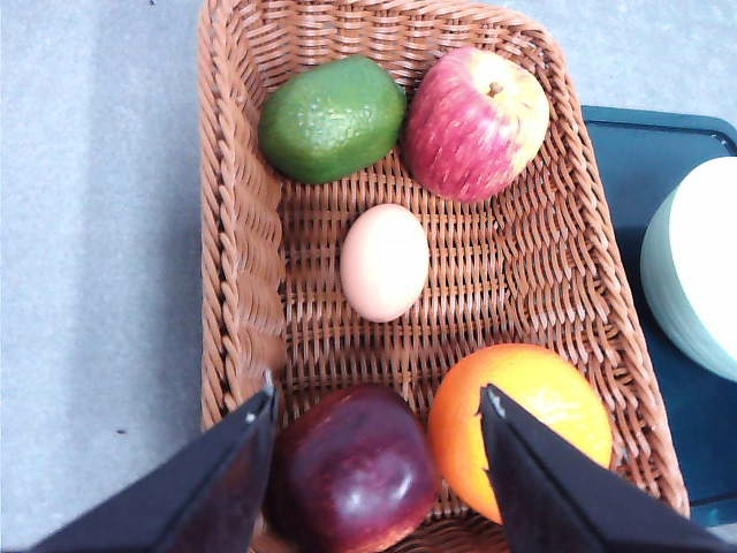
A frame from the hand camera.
What is the depth value of the egg at (385,254)?
=> 0.244 meters.
Can you estimate how wide the egg at (385,254) actually is?
=> 0.043 meters.
Set the gripper width for the green fruit at (331,121): how wide is it?
=> 0.051 meters.
Teleop here, how wide is the red-yellow apple at (479,112) so I can set the jaws?
=> 0.067 meters.
how far away is the green fruit at (331,121) from the camera in this shot
=> 0.245 meters.
